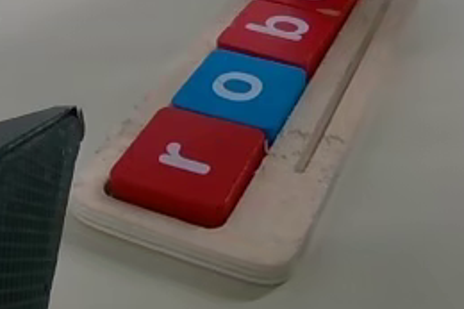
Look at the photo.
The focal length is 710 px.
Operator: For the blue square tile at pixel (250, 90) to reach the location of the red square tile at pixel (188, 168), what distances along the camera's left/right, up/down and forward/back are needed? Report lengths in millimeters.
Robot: Left 15mm, down 20mm, back 27mm
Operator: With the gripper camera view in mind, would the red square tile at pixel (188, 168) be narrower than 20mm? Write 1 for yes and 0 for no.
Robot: 0
